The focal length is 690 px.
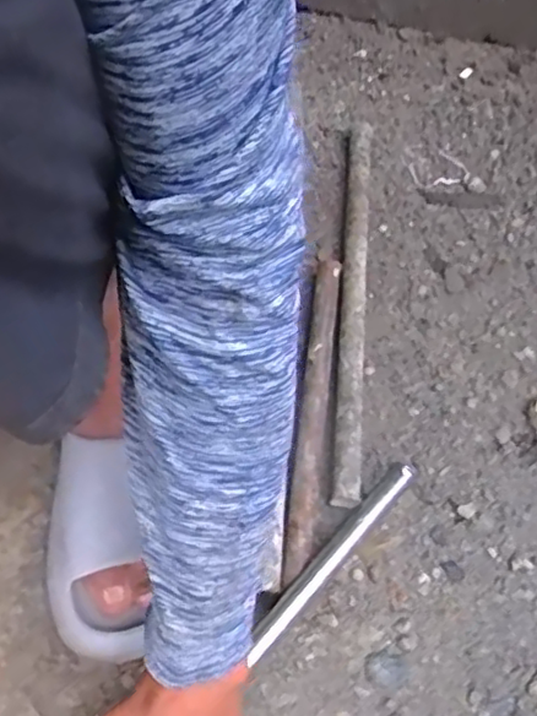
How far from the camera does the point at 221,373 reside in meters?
0.303

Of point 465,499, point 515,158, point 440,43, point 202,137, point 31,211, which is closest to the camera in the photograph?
point 31,211

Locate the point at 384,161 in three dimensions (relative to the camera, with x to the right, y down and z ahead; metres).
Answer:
(0.119, -0.203, 0.706)

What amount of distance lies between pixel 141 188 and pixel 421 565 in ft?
1.220

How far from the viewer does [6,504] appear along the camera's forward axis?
0.526 meters

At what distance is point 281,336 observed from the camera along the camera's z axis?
0.307 m

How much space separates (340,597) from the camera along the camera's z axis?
0.508 metres

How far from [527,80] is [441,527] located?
0.498 metres

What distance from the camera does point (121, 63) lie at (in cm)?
22.4

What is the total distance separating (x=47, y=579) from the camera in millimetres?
489

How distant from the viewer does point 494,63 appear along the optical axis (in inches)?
29.34

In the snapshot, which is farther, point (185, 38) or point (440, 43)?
point (440, 43)

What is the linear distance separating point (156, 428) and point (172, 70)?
0.165 metres

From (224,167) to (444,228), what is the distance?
0.440 metres

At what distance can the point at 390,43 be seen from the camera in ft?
2.521

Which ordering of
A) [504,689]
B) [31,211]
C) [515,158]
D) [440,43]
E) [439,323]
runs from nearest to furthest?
[31,211]
[504,689]
[439,323]
[515,158]
[440,43]

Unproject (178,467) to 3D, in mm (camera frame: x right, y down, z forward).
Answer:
(-42, 52, 326)

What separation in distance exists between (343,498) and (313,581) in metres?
0.074

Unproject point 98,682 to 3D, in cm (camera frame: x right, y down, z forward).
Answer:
(-11.7, 22.3, 48.0)

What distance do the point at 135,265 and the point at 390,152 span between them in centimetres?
46.9

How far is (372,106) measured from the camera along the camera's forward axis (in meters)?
0.738

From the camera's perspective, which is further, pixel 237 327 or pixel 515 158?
pixel 515 158

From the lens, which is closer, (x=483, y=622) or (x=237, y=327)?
(x=237, y=327)
